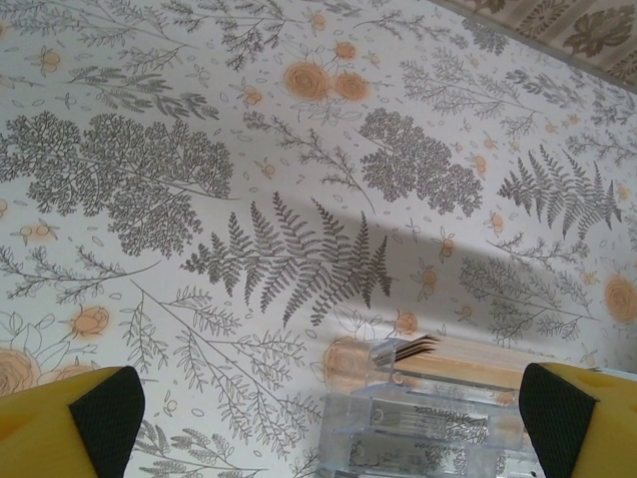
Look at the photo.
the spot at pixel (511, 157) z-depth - 0.385 meters
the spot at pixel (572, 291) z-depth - 0.361 meters
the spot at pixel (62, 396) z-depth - 0.075 meters
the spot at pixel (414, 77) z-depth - 0.378 meters
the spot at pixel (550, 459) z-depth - 0.082 meters
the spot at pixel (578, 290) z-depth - 0.363 meters
